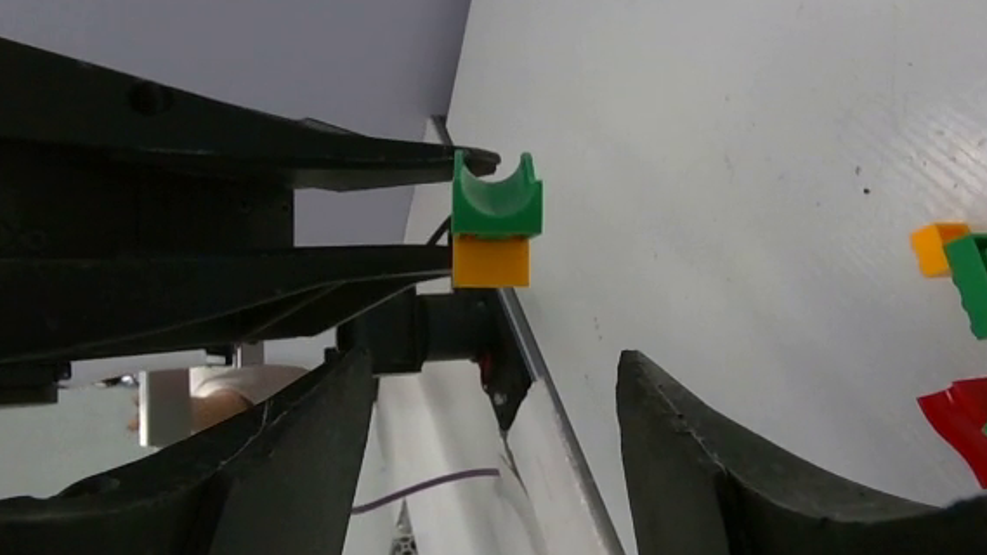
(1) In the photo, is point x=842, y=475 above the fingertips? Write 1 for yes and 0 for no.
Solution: 0
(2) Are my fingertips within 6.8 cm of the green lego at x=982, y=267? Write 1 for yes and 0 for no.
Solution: 0
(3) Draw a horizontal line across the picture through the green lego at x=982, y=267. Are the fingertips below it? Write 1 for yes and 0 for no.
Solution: 1
